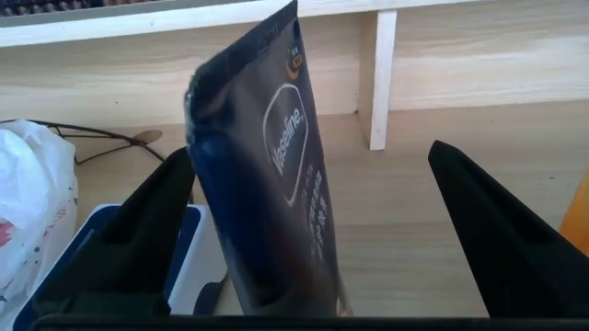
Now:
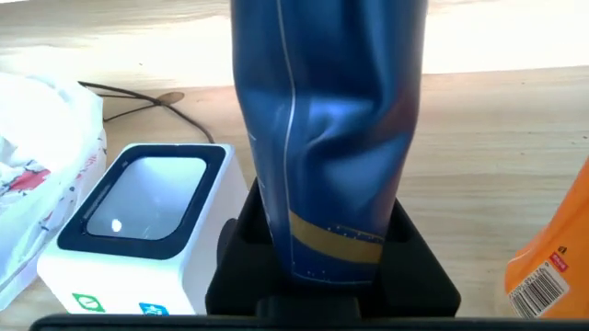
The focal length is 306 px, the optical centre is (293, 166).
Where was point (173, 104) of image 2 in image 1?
[150, 144]
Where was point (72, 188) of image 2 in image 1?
[37, 249]
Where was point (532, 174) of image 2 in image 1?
hidden
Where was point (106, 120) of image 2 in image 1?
[79, 164]
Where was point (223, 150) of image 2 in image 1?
[198, 212]
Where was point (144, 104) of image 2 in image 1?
[120, 144]
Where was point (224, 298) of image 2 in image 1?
on the gripper
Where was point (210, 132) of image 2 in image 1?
hidden
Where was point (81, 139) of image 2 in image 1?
[49, 192]
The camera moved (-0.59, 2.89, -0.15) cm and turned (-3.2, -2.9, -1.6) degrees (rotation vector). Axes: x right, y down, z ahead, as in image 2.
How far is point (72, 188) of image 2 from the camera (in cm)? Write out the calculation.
Same point in image 1: (37, 249)
Lens distortion: small
Without the rotation = (37, 249) rotated by (3.2, 2.9, 1.6) degrees = (63, 221)
Parallax in y = 221 - 188 = 33 px
Pixels from centre = 221 - 166 = 55 px
Depth = (focal length × move down - pixels from centre × move ahead) / parallax = (306 × 2.89 - 55 × (-0.15)) / 33 = (884.34 - (-8.25)) / 33 = 892.59 / 33 = 27.0 cm
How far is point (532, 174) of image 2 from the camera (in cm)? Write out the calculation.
Same point in image 1: hidden, so can't triangulate
Depth ≈ 24.4 cm
